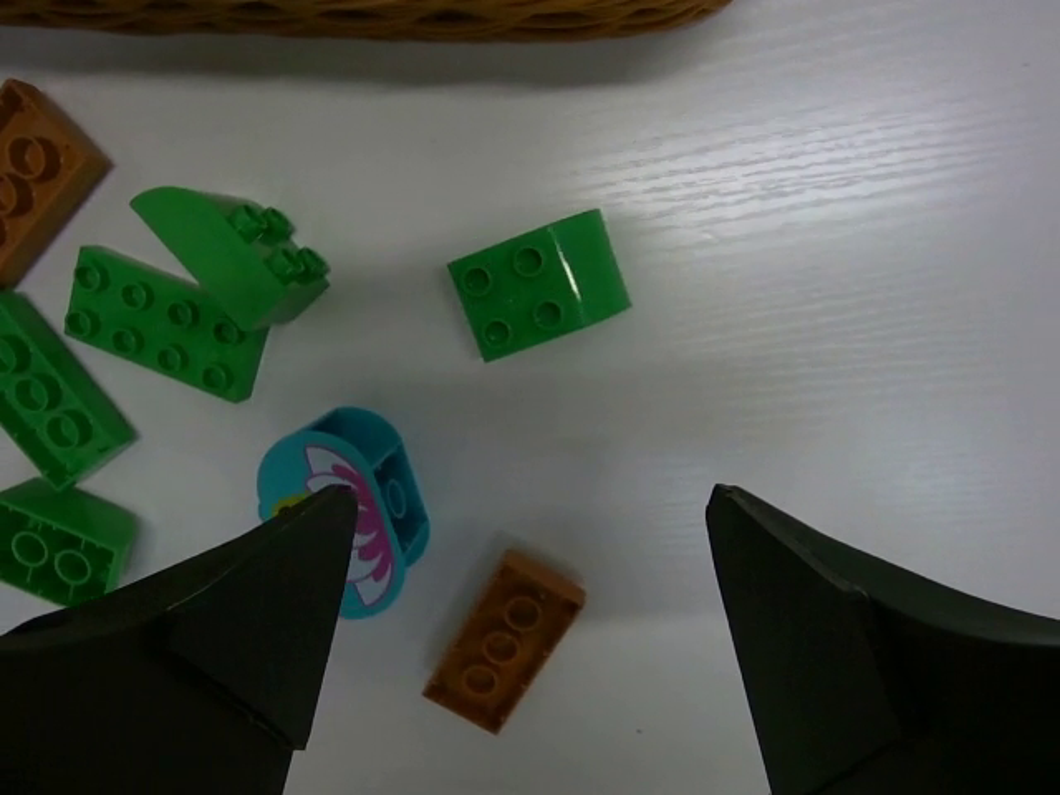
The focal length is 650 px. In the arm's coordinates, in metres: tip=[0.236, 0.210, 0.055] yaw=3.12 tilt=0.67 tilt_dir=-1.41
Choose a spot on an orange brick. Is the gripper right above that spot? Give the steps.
Orange brick: at (527, 605)
Going straight down, the gripper lands at: (561, 428)
Offset right in the image ≈ -0.011 m
Offset up in the image ≈ -0.061 m
Image right, in the arm's axes = (cos(yaw), sin(yaw)) = (cos(3.12), sin(3.12)) = (-1.000, 0.022)
Image up, in the arm's axes = (-sin(yaw), cos(yaw)) = (-0.022, -1.000)
Move = offset right × image right + offset up × image up = -0.011 × (-1.000, 0.022) + (-0.061) × (-0.022, -1.000) = (0.012, 0.061) m
Target = tip + move = (0.236, 0.210) + (0.012, 0.061) = (0.248, 0.271) m
Length of the move = √(0.012² + 0.061²) = 0.062 m
Lined up (within 0.02 m)? 0.062 ≥ 0.02, so no
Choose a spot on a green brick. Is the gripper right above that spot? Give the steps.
Green brick: at (134, 310)
Going straight down, the gripper lands at: (561, 428)
Offset right in the image ≈ -0.137 m
Offset up in the image ≈ 0.039 m
Image right, in the arm's axes = (cos(yaw), sin(yaw)) = (cos(3.12), sin(3.12)) = (-1.000, 0.022)
Image up, in the arm's axes = (-sin(yaw), cos(yaw)) = (-0.022, -1.000)
Move = offset right × image right + offset up × image up = -0.137 × (-1.000, 0.022) + 0.039 × (-0.022, -1.000) = (0.136, -0.042) m
Target = tip + move = (0.236, 0.210) + (0.136, -0.042) = (0.372, 0.168) m
Length of the move = √(0.136² + (-0.042)²) = 0.142 m
Lined up (within 0.02 m)? 0.142 ≥ 0.02, so no
